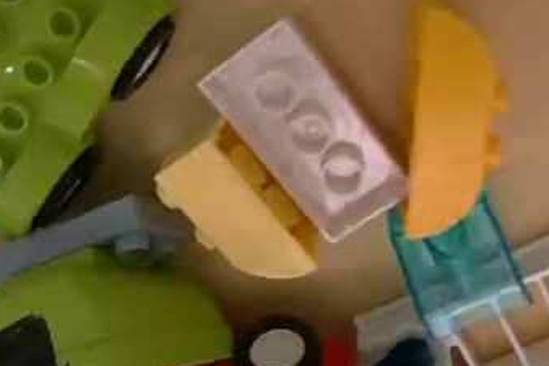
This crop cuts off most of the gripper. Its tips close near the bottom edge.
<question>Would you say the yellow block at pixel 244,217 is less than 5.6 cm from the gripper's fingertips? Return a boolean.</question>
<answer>false</answer>
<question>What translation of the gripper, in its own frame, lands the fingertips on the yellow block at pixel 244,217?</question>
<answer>left 3.2 cm; down 2.8 cm; forward 7.5 cm</answer>
